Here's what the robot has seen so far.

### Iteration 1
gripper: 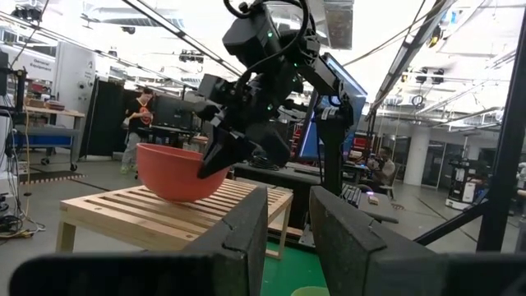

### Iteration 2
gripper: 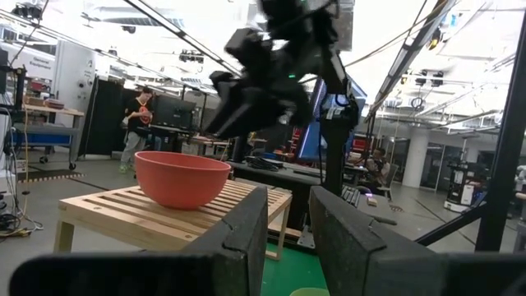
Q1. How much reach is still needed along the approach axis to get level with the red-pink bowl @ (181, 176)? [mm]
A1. To be level with the red-pink bowl @ (181, 176), the gripper must still advance 229 mm.

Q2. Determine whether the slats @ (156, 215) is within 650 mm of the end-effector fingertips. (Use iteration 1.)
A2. Yes

